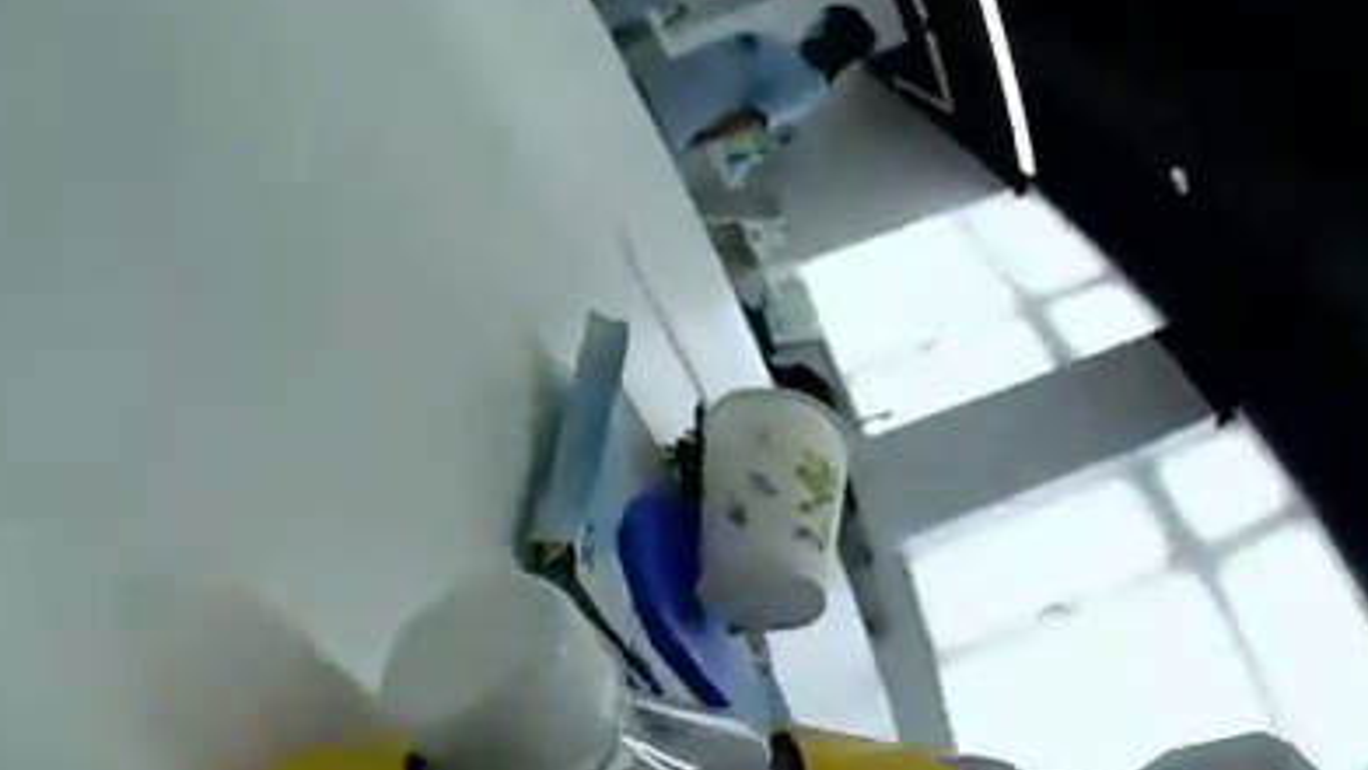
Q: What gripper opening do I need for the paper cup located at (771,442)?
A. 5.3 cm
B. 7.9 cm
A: A
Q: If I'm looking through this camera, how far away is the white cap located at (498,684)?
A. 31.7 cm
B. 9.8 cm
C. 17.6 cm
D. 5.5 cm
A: B
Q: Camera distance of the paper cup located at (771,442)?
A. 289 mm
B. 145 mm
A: A
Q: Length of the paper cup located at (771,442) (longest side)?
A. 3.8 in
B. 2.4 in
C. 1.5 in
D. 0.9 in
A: A
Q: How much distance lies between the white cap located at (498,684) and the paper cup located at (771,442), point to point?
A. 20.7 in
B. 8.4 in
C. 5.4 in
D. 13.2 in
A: B
